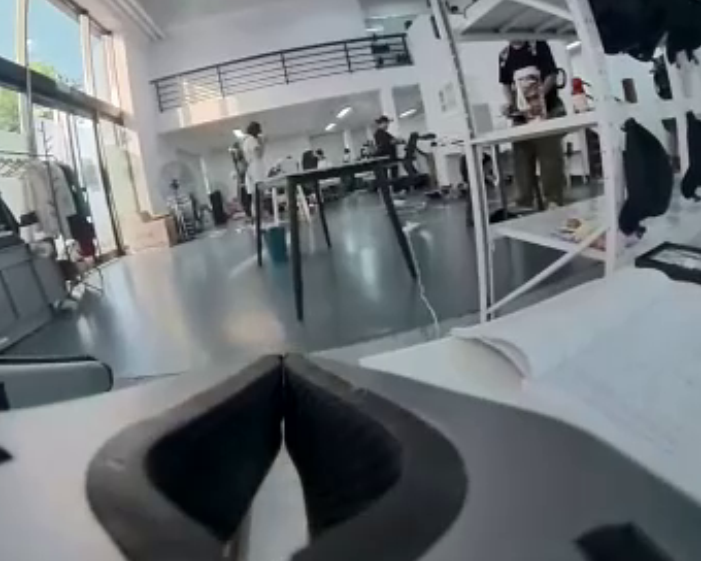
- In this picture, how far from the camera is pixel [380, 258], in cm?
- 226.6 cm.
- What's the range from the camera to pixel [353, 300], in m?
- 1.703 m.
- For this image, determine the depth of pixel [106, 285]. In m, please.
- 2.495 m.
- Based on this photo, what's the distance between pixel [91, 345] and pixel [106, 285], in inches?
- 56.4 in.
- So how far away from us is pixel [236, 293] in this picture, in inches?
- 78.6 in.
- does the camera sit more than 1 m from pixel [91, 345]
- Yes.
